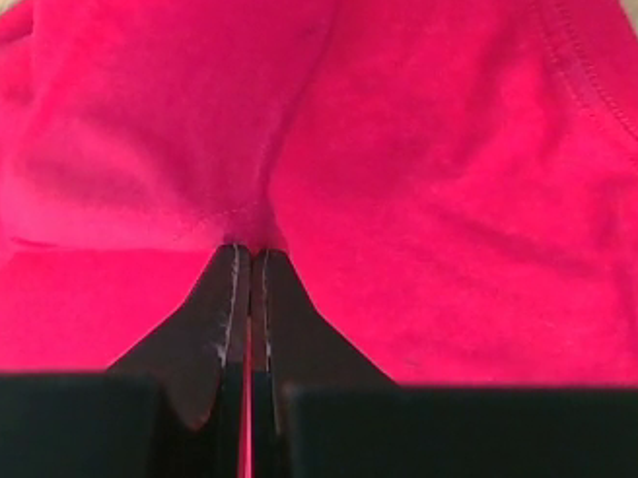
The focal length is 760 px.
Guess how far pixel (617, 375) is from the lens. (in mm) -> 267 mm.
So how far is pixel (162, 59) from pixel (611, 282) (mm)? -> 162 mm.
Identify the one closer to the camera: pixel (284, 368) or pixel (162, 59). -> Pixel (284, 368).
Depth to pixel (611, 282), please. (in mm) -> 253 mm.
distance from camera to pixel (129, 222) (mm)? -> 252 mm.
